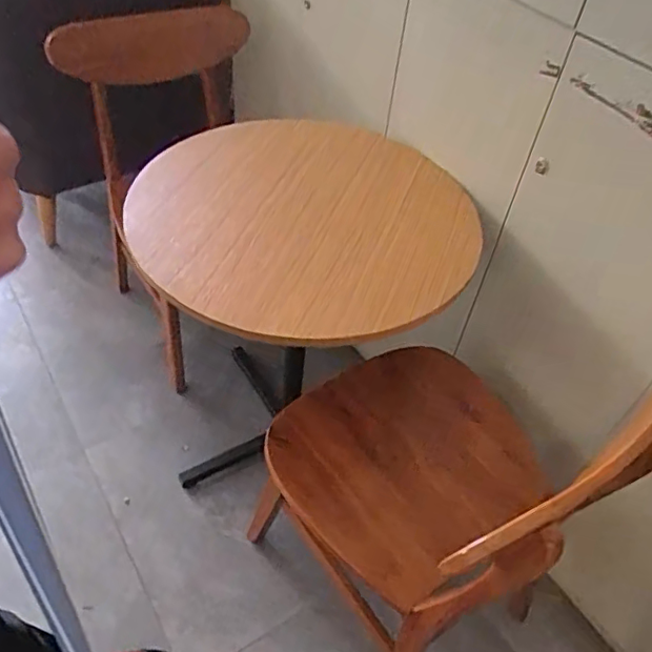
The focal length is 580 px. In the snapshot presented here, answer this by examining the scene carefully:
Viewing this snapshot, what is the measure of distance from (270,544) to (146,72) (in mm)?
1235

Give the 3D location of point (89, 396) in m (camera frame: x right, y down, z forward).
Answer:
(-0.647, 0.195, 1.599)

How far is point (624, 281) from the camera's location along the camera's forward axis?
916 mm

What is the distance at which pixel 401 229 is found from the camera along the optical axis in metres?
1.00

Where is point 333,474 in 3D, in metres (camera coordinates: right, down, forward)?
(0.014, 0.256, 1.006)

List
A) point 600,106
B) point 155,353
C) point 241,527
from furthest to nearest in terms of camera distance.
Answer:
point 155,353
point 241,527
point 600,106

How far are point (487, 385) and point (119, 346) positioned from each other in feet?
3.57

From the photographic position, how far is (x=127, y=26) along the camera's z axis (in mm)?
1435

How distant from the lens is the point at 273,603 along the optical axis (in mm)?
1230

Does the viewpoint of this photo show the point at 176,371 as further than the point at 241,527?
Yes

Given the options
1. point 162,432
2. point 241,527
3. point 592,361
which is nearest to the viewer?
point 592,361

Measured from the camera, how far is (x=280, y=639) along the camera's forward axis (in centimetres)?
118.0

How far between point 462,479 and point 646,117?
611mm

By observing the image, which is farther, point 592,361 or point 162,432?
point 162,432

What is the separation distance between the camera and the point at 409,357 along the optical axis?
3.735 ft

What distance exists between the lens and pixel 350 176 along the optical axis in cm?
111.9

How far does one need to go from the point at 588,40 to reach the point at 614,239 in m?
0.30

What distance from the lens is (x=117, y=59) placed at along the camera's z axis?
4.909ft

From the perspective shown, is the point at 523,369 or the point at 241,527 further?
the point at 241,527

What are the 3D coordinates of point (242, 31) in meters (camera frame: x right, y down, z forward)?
(-0.224, -0.791, 1.569)

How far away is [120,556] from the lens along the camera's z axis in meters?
1.27

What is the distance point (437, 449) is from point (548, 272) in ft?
1.20

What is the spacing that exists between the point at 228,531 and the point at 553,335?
80.5 centimetres
